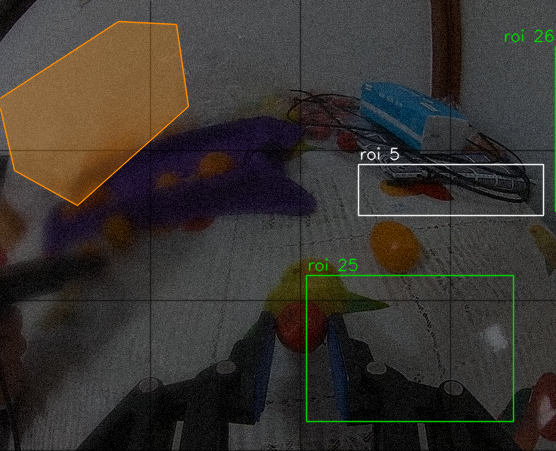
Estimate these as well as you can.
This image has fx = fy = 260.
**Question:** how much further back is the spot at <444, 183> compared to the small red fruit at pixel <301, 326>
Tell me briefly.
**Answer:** Around 0.136 metres deeper.

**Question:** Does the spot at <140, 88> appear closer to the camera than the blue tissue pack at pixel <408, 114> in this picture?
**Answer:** No.

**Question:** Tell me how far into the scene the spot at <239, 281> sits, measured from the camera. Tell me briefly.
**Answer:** Somewhere near 0.177 metres.

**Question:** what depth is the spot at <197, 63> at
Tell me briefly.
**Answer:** Somewhere near 0.329 metres.

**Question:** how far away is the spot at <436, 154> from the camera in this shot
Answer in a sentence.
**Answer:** I'd say 0.274 metres.

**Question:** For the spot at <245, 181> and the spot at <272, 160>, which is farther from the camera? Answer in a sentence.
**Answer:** I'd go with the spot at <272, 160>.

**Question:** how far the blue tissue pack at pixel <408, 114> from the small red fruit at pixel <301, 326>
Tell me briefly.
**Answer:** Approximately 0.290 metres.

